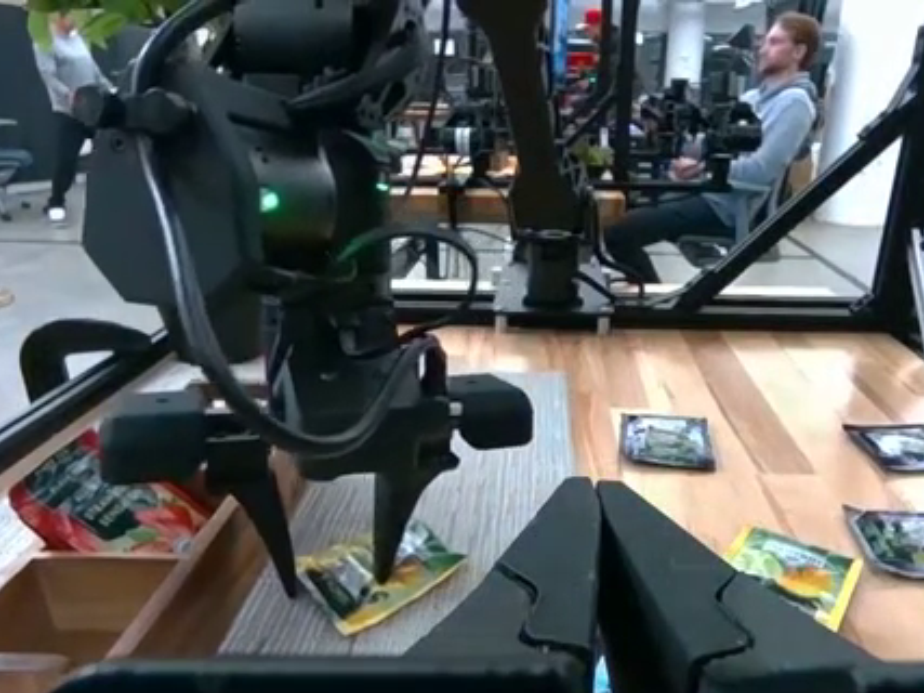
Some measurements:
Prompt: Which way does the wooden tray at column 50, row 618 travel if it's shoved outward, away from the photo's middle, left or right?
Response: left

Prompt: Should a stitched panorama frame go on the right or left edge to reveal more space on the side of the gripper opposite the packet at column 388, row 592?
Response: right

